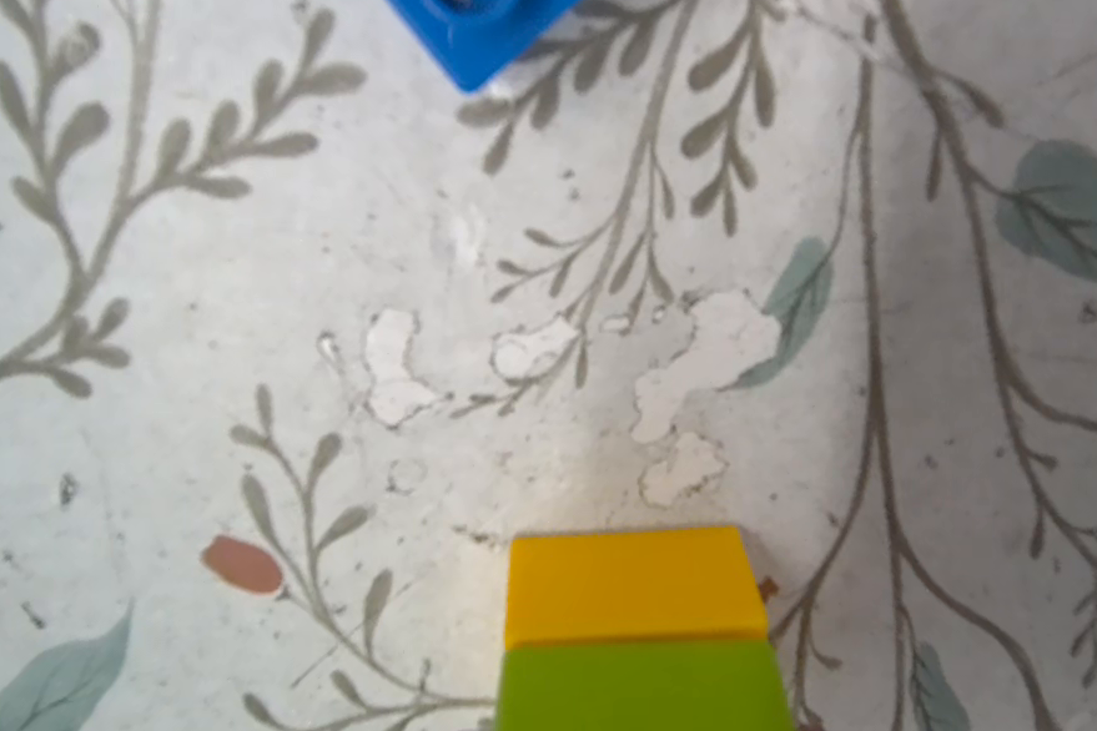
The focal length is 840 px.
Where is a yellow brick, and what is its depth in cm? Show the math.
Location: (623, 585)
Endpoints: (508, 593), (755, 581)
Apparent span = √((755 − 508)² + (593 − 581)²) = 247 px
Actual span ≈ 3.2 cm
Distance = focal length × actual span ÷ apparent span = 840 × 3.2 ÷ 247 = 10.9 cm
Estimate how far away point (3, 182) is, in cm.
9.5
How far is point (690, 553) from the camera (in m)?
0.113
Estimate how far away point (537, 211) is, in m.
0.102
